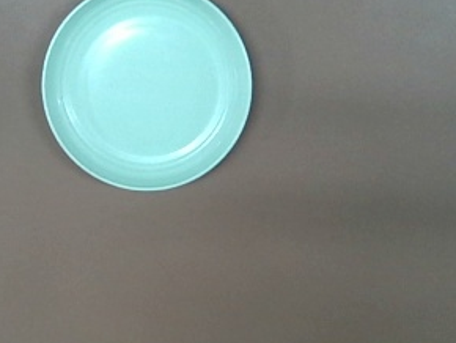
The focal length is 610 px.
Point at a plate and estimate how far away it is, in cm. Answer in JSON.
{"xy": [147, 66], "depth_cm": 59.3}
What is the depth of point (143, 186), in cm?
60.3
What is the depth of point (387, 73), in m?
0.589
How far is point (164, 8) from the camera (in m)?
0.576
